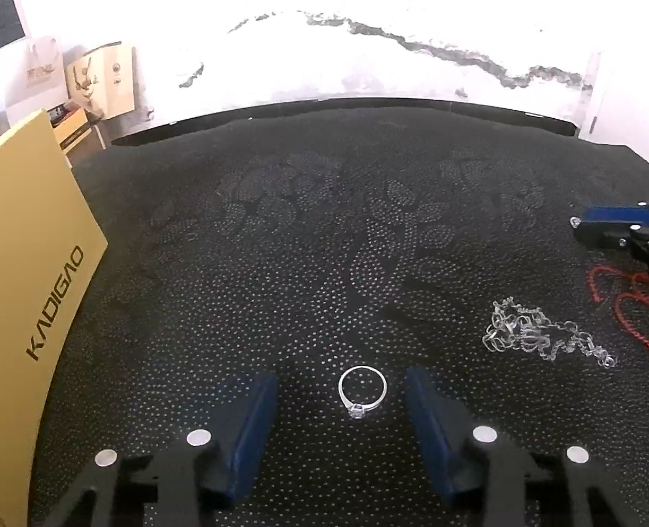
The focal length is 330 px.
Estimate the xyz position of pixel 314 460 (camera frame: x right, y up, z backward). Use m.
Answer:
(-0.004, -0.069, -0.100)

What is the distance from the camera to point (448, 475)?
0.204 ft

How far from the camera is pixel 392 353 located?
0.128m

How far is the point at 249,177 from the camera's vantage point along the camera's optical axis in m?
0.230

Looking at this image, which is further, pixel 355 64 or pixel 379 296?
pixel 355 64

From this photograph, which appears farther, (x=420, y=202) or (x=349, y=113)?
(x=349, y=113)

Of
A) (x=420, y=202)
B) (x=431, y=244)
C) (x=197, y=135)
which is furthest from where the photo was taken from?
(x=197, y=135)

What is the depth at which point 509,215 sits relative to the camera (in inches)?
7.47

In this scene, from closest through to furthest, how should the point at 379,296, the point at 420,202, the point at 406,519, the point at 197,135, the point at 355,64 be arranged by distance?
the point at 406,519 < the point at 379,296 < the point at 420,202 < the point at 197,135 < the point at 355,64

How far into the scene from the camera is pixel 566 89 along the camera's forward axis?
1.178 metres

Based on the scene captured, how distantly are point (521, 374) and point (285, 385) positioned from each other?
0.330 ft

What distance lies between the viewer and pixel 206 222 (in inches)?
7.71

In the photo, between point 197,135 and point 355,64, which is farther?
point 355,64

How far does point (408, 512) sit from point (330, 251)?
12.9 cm

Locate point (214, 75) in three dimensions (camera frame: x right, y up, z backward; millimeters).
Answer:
(-482, 831, -1197)

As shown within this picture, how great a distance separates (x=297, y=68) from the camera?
1215mm

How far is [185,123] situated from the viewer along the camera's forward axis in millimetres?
1339

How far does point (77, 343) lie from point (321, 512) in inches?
5.87

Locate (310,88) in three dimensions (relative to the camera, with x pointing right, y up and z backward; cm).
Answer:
(-6.9, 77.5, -128.7)

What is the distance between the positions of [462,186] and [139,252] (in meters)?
0.220

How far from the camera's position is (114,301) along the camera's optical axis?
0.155 meters

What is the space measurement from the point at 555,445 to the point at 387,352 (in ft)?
0.278

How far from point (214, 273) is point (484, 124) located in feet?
1.024
